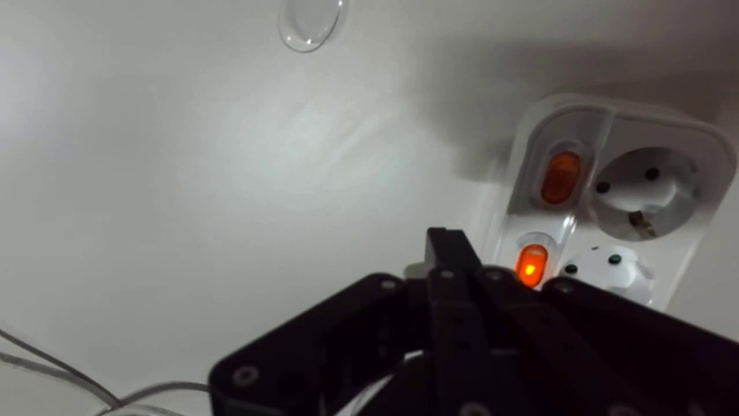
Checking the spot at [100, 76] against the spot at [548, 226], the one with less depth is the spot at [548, 226].
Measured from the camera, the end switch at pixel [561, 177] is 0.18 metres away.
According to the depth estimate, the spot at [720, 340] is 0.10 metres from the camera.
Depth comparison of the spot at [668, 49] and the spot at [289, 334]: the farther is the spot at [668, 49].
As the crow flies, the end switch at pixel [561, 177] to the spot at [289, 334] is 0.14 metres.
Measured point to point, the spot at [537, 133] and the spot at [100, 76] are 0.23 metres apart.
